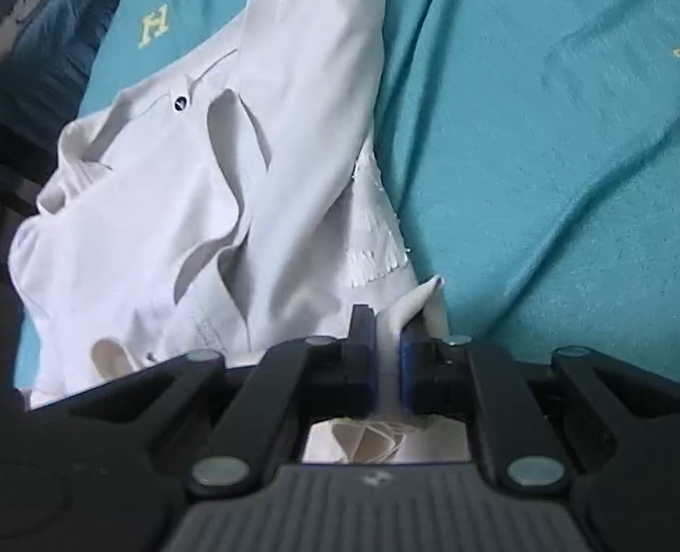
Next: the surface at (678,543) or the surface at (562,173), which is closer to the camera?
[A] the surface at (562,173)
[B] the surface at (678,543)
B
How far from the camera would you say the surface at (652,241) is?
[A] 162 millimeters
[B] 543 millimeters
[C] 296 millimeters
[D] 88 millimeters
A
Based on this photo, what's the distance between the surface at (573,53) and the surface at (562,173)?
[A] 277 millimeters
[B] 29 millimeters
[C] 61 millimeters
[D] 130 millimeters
C
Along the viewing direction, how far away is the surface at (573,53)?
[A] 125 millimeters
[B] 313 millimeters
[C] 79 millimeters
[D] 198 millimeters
D
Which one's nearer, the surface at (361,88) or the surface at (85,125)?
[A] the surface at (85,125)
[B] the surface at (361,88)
B
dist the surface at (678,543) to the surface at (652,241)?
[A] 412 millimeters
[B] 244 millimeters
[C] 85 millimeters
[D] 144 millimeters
D
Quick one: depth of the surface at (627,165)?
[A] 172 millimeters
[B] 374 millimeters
A
